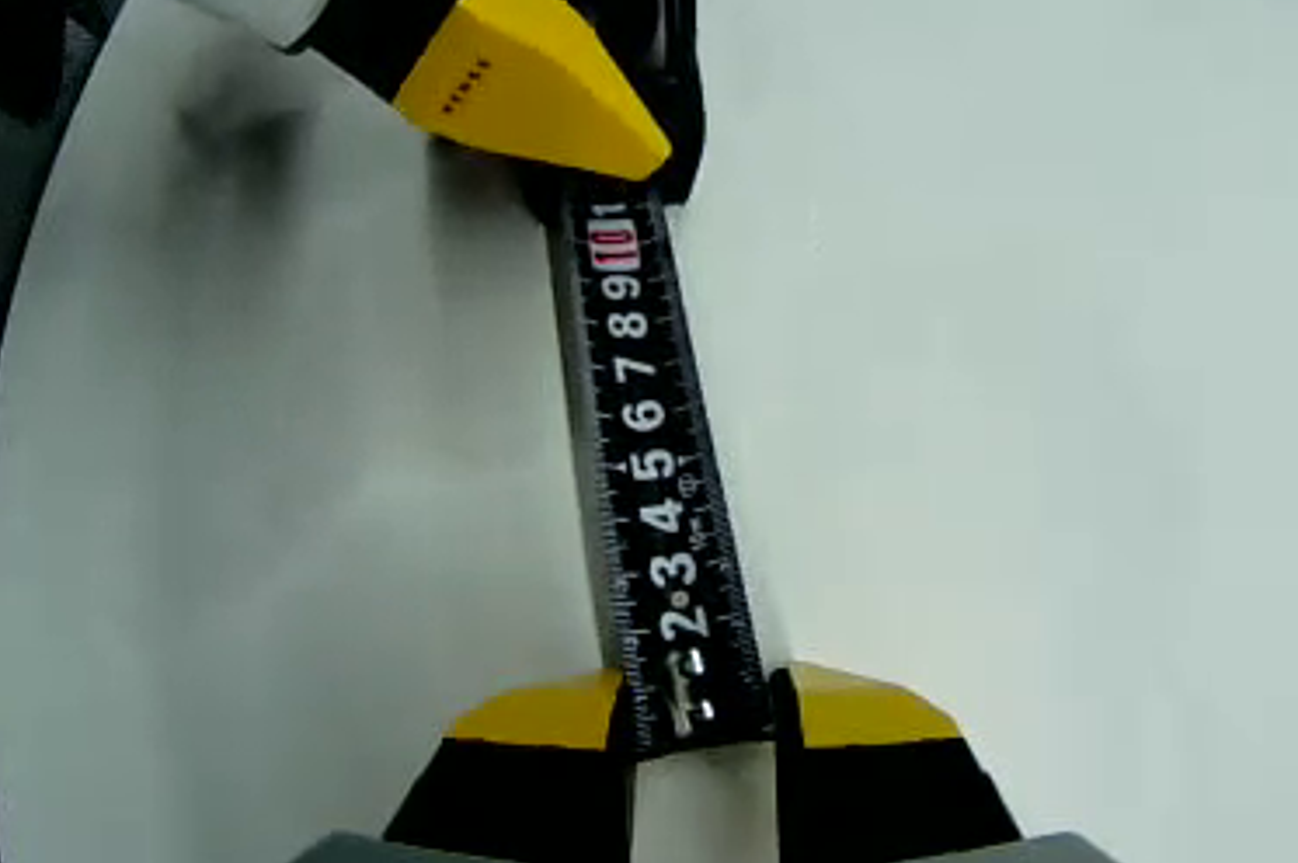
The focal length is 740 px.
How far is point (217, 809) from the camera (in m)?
0.109
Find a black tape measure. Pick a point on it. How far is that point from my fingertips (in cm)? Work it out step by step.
Where the fingertips would meet: at (699, 664), depth ≈ 12.5 cm
Black tape measure: at (676, 610), depth ≈ 11.9 cm
Forward = object depth - fingertip depth = 11.9 - 12.5 = -0.6 cm
Right of the fingertips ≈ -0.4 cm
Down from the fingertips ≈ -1.4 cm
Distance = √(forward² + right² + down²) = √((-0.6)² + (-0.4)² + (-1.4)²) = 1.6 cm
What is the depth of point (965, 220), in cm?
17.4
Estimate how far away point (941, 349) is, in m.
0.158
